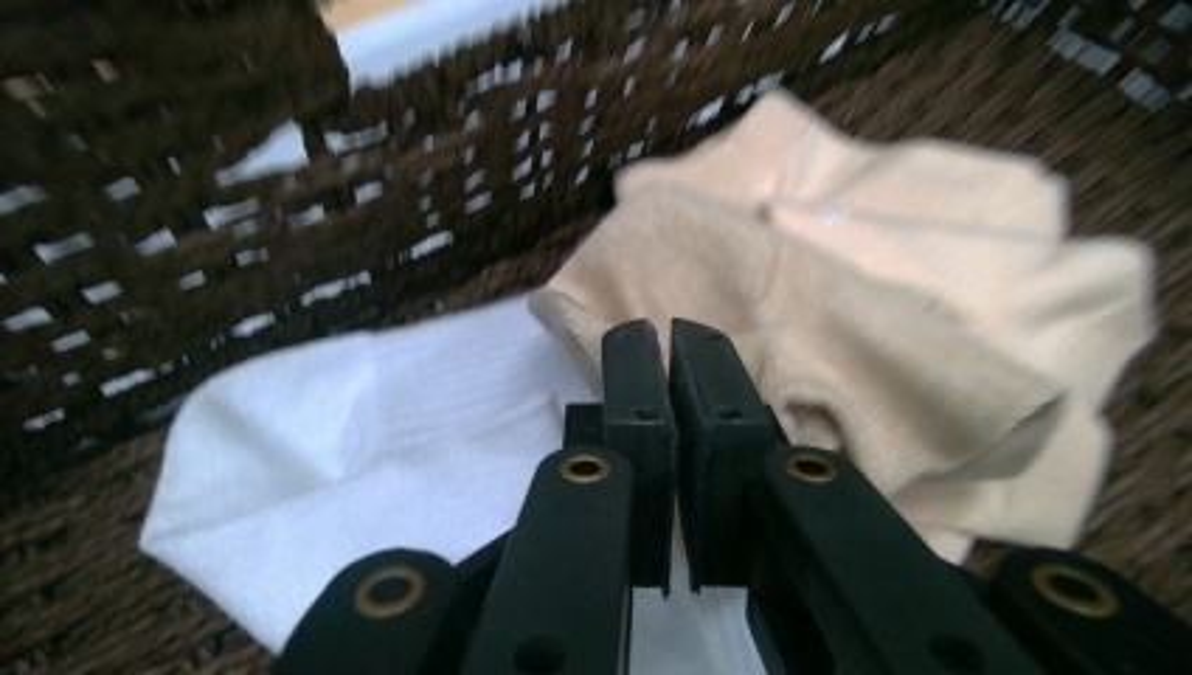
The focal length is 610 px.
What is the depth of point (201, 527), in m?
0.12
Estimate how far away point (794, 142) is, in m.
0.18
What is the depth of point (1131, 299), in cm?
14.5
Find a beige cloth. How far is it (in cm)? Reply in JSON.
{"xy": [937, 330], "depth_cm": 11.2}
